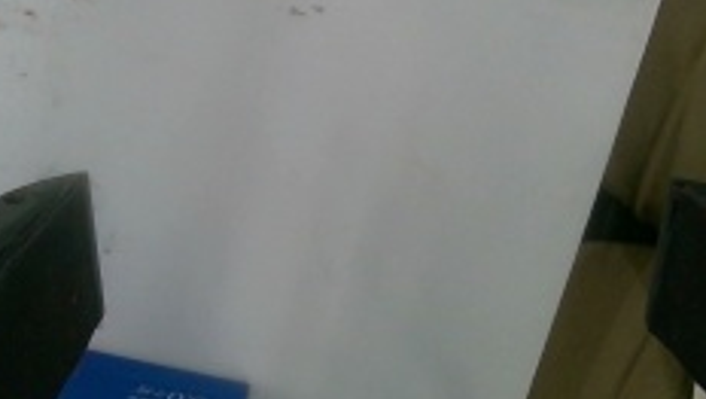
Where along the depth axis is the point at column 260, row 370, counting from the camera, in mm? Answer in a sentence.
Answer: The point at column 260, row 370 has a depth from the camera of 326 mm.
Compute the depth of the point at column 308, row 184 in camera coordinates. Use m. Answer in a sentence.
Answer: The distance between the lens and the point at column 308, row 184 is 0.309 m.
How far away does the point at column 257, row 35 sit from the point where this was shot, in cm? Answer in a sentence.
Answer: The z-distance from the camera to the point at column 257, row 35 is 29.3 cm.
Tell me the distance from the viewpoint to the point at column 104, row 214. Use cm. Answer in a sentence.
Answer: The z-distance from the camera to the point at column 104, row 214 is 30.5 cm.
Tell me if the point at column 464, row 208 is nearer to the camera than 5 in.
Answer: no
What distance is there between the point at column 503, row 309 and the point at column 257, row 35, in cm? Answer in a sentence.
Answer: The straight-line distance between the point at column 503, row 309 and the point at column 257, row 35 is 17.4 cm.
